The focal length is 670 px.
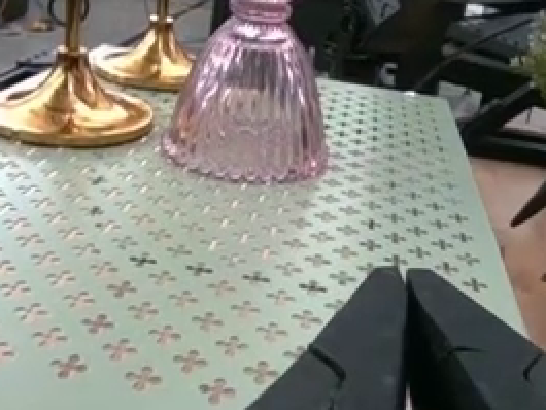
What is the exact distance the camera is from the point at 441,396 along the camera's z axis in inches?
3.11

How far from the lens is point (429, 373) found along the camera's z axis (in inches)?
3.31

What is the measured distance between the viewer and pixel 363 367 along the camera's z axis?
7.1cm

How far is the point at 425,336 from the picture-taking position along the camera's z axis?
85 mm

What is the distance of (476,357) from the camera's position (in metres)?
0.07

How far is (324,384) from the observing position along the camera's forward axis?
6.8cm
